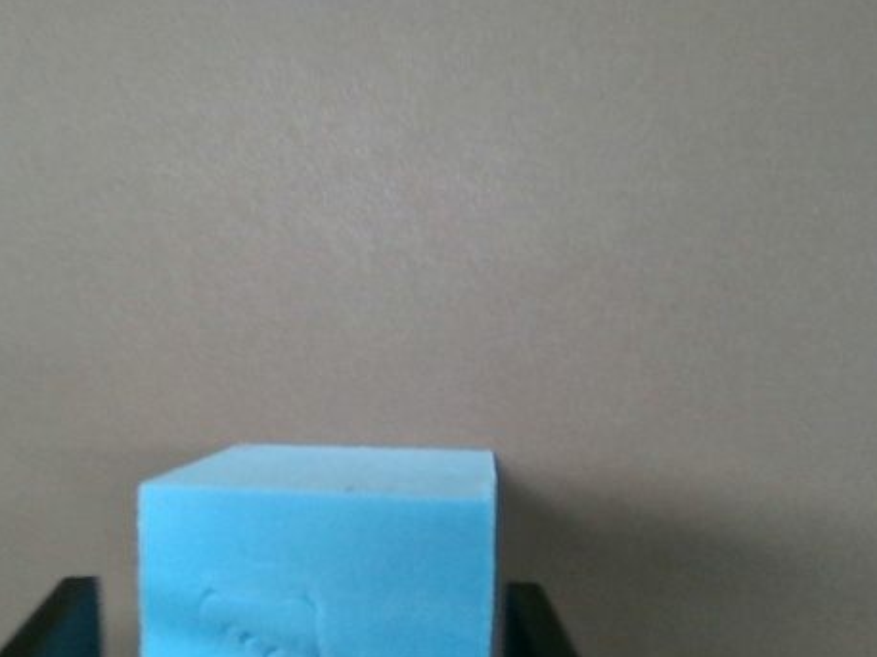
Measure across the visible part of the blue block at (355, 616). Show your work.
Real span ~ 6.0 cm
Edge pixels: (140, 616), (494, 616)
Apparent span = 494 - 140 = 354 px
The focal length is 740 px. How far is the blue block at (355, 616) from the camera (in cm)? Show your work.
Distance from the camera = focal length * real span / apparent span = 740 * 6.0 / 354 = 12.5 cm
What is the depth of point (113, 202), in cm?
18.5
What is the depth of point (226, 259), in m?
0.180
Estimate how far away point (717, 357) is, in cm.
16.3
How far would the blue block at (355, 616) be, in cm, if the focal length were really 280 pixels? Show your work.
Distance from the camera = focal length * real span / apparent span = 280 * 6.0 / 354 = 4.7 cm
